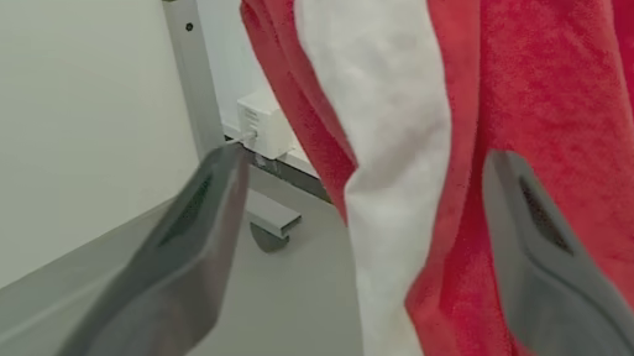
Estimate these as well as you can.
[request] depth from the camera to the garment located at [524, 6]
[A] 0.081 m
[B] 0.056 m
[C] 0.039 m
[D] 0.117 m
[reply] [D] 0.117 m
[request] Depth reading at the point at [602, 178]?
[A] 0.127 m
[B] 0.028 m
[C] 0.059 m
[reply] [A] 0.127 m
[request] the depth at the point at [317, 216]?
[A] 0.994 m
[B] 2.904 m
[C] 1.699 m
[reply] [A] 0.994 m
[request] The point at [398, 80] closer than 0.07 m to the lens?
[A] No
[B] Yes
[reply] [A] No
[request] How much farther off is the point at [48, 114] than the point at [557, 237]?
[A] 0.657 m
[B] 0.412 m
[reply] [A] 0.657 m
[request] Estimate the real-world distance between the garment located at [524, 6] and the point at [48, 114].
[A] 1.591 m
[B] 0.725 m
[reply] [B] 0.725 m
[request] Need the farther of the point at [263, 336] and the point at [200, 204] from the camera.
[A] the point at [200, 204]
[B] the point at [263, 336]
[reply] [B] the point at [263, 336]
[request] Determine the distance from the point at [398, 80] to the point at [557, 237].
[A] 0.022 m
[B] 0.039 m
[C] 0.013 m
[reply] [B] 0.039 m
